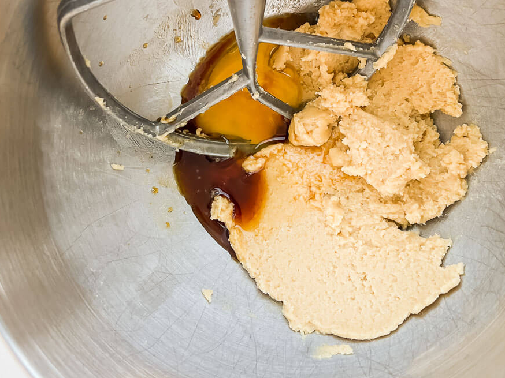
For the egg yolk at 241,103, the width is 0.038 m.
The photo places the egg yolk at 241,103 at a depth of 0.269 m.
